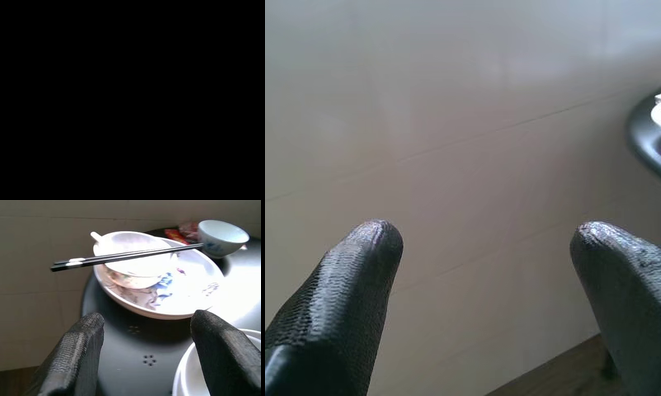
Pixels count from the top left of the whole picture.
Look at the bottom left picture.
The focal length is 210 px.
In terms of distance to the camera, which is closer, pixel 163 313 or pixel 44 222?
pixel 163 313

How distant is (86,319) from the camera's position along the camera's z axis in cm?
9.0

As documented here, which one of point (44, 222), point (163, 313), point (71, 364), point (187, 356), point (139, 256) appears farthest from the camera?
point (44, 222)

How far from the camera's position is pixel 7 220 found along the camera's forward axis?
0.455 metres

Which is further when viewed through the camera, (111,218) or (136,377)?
(111,218)

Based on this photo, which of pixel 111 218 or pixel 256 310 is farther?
pixel 111 218

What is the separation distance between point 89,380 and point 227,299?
1.119 feet

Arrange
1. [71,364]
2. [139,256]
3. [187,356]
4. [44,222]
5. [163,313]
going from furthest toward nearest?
[44,222] > [139,256] > [163,313] > [187,356] > [71,364]

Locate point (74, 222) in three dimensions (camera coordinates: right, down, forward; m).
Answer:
(-0.132, -0.175, 0.493)

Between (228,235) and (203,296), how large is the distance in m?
0.189

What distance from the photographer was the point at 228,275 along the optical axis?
0.415 m

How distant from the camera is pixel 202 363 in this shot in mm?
87

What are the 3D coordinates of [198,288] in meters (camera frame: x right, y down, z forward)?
(0.113, -0.015, 0.350)

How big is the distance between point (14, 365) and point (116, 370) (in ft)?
2.646

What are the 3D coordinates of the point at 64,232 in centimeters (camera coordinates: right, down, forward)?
(-15.7, -15.6, 50.3)

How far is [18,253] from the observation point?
20.10 inches

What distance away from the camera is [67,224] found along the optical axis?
19.33 inches

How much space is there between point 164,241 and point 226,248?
0.127 metres

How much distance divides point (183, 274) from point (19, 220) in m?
0.372

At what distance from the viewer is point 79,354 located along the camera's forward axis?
2.54 inches

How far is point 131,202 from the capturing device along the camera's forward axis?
493 millimetres

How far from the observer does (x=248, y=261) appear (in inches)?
18.32

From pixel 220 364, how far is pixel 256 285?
399 mm
